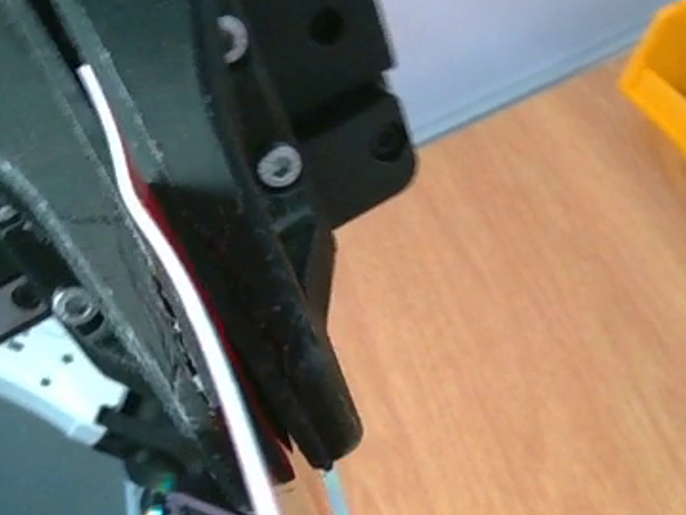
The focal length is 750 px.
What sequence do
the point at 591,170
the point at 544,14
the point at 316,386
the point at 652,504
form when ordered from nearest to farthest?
the point at 316,386, the point at 652,504, the point at 591,170, the point at 544,14

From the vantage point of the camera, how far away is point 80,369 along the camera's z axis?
435 millimetres

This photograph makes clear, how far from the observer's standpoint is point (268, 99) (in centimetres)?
12.1

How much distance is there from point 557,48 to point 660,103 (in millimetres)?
183

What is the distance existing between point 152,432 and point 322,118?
0.340 meters

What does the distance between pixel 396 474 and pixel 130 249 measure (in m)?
0.472

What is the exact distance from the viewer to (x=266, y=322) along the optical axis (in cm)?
8.8

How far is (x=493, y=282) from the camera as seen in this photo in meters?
0.590

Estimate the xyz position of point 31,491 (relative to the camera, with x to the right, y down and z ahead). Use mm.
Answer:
(-266, 200, 621)

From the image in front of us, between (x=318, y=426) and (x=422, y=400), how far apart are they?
1.529ft

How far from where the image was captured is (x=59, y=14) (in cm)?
9.6

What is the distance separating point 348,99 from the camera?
0.148m

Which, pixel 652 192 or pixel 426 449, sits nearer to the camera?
pixel 426 449

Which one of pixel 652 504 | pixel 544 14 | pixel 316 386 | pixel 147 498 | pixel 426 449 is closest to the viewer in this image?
pixel 316 386

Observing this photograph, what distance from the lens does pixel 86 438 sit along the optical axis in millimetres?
444

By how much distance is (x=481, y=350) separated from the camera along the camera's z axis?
557 millimetres

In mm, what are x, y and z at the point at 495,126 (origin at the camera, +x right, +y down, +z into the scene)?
(138, -118, 689)

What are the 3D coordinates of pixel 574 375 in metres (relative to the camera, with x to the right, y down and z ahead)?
(0.163, 0.083, 0.520)

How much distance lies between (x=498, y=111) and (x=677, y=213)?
21.6cm

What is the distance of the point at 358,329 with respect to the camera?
1.991 feet

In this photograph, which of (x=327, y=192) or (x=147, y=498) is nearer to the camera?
(x=327, y=192)

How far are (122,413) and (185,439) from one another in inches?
1.59
